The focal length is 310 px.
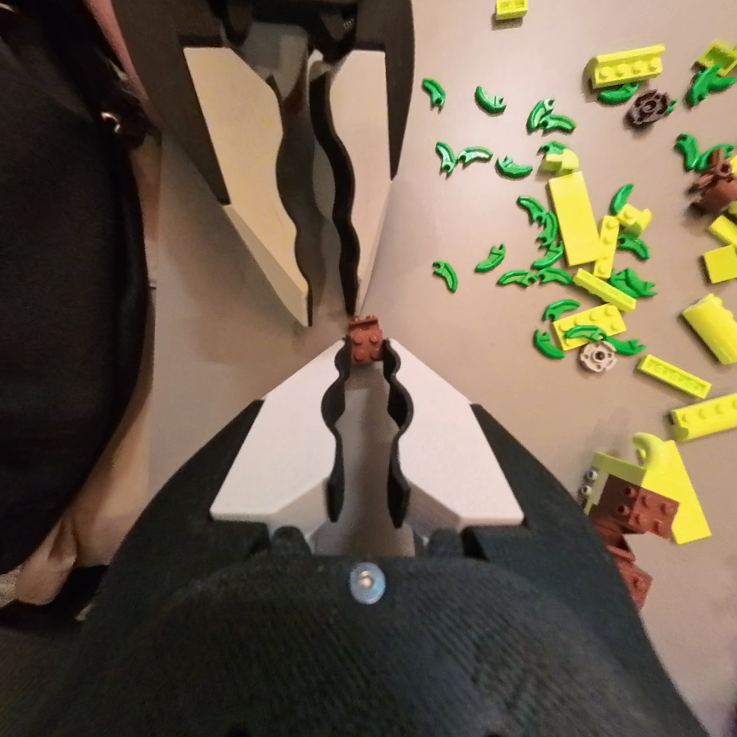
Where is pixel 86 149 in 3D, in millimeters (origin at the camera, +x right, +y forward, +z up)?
(-150, 164, 117)

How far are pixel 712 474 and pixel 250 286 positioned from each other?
10.28 inches

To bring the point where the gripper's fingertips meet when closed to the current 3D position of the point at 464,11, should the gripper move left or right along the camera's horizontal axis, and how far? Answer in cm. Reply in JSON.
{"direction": "right", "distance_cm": 5.4}

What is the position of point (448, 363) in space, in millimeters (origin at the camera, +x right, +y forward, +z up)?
(44, 167, 3)

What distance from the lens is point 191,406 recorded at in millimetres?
176

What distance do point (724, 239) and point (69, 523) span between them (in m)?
0.438

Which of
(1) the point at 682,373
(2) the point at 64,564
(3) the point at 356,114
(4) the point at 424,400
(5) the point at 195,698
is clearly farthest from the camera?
(2) the point at 64,564

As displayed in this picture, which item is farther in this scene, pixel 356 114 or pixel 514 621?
pixel 356 114

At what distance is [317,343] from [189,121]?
0.103 meters

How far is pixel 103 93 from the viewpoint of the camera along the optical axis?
181mm

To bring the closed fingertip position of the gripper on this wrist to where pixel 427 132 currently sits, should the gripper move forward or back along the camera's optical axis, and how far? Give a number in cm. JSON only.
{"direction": "forward", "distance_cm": 2.1}

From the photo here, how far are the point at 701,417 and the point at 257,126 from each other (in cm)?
23.1

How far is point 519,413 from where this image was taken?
163 mm

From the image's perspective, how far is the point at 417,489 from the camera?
69mm

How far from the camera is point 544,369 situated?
0.163 metres

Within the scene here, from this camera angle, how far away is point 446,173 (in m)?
0.171

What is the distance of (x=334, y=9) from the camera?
10.0 centimetres

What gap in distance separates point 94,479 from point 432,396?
255mm

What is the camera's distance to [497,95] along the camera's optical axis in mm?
171

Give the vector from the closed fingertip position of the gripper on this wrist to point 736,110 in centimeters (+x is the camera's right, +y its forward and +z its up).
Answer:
(19.2, 0.9, 12.0)

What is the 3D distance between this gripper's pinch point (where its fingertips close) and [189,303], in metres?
0.109

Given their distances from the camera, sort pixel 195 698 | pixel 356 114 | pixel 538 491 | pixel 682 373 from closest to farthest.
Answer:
pixel 195 698 < pixel 538 491 < pixel 356 114 < pixel 682 373

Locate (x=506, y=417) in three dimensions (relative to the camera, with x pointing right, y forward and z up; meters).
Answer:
(0.073, 0.164, -0.026)

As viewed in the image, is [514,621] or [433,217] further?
[433,217]

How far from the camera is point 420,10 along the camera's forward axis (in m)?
0.176

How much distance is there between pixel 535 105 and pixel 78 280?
0.263 m

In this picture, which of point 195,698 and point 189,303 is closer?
point 195,698
